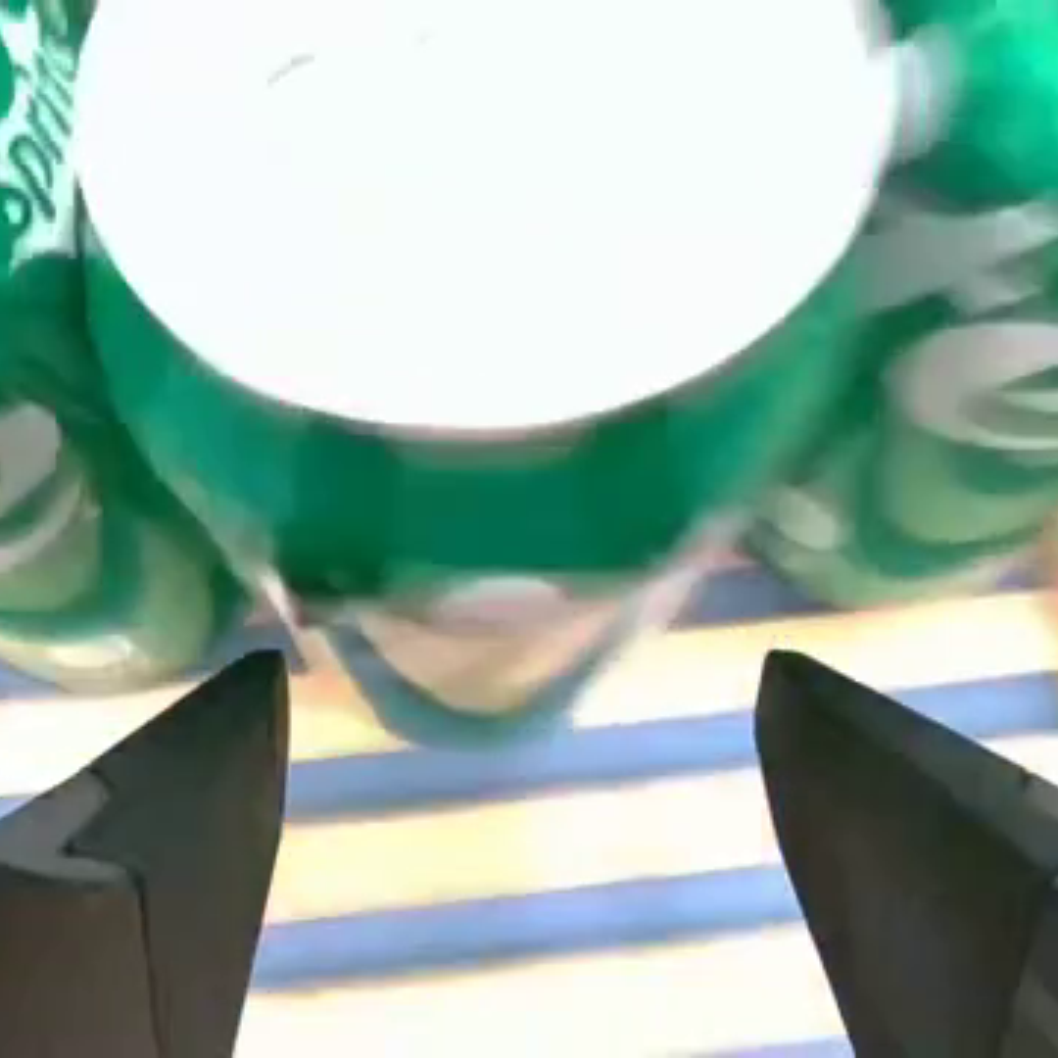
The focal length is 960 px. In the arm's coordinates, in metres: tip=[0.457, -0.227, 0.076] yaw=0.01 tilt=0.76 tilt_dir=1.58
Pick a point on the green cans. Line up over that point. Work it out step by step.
Green cans: pixel (492, 324)
Where the gripper would land: (501, 779)
Gap right in the picture: about -0.008 m
Gap up in the picture: about 0.010 m
Picture right, in the arm's axes = (cos(yaw), sin(yaw)) = (cos(0.01), sin(0.01)) = (1.000, 0.010)
Picture up, in the arm's axes = (-sin(yaw), cos(yaw)) = (-0.010, 1.000)
Move = gap right * picture right + gap up * picture up = -0.008 * (1.000, 0.010) + 0.010 * (-0.010, 1.000) = (-0.008, 0.010) m
New position = tip + move = (0.457, -0.227) + (-0.008, 0.010) = (0.449, -0.217) m
Distance to move = sqrt((-0.008)^2 + 0.010^2) = 0.013 m
Lined up before the move (within 0.02 m)? 0.013 < 0.02, so yes
